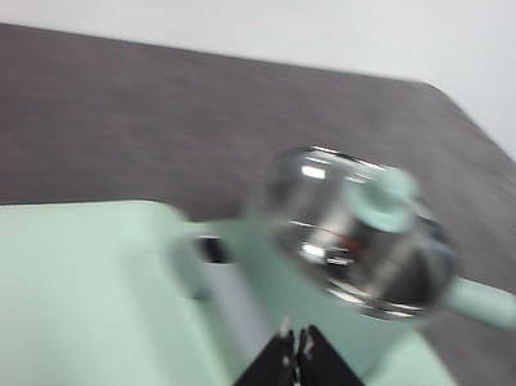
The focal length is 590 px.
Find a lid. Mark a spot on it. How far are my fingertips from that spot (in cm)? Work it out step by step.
Where the fingertips would meet: at (302, 346), depth: about 12.3 cm
Lid: at (346, 216), depth: about 40.4 cm
Forward = object depth - fingertip depth = 40.4 - 12.3 = 28.1 cm
Right of the fingertips: about 3.3 cm
Down from the fingertips: about -2.2 cm
Distance = sqrt(forward^2 + right^2 + down^2) = sqrt(28.1^2 + 3.3^2 + (-2.2)^2) = 28.4 cm
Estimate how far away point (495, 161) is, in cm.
102.8
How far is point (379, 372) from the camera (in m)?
0.44
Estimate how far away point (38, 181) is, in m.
0.51
